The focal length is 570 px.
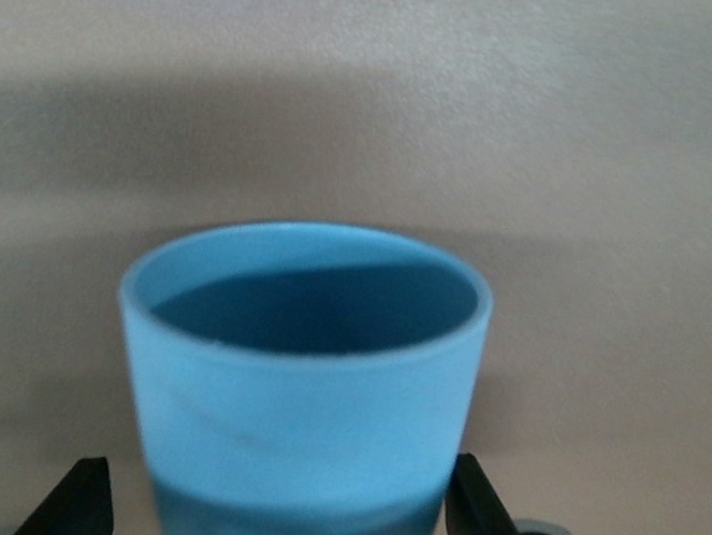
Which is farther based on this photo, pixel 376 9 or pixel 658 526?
pixel 658 526

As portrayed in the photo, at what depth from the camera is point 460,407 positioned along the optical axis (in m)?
0.130

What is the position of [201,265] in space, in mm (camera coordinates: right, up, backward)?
(-41, 1, -148)

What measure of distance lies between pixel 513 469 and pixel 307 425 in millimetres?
100

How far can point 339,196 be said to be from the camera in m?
0.153

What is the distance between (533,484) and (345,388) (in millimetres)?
107

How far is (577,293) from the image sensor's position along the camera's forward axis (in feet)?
0.541

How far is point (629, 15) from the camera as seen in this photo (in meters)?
0.141

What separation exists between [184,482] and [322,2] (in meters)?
0.115

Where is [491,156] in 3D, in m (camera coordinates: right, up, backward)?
(0.035, 0.029, -0.151)

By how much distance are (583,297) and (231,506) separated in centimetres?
11.1

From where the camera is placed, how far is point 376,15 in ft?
0.457

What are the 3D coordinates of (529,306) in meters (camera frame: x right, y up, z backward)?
(0.049, -0.011, -0.165)

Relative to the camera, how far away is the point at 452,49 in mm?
143

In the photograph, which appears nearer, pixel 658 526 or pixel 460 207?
pixel 460 207

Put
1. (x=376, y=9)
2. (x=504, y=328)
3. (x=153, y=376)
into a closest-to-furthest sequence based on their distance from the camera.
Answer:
1. (x=153, y=376)
2. (x=376, y=9)
3. (x=504, y=328)

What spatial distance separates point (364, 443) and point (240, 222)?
72 millimetres

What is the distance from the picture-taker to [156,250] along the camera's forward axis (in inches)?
5.55

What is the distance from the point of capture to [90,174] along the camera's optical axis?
0.147 meters

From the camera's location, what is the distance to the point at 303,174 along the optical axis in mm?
150

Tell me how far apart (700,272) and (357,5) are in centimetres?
11.8

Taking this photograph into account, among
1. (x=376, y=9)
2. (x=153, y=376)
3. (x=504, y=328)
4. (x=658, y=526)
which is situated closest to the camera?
(x=153, y=376)
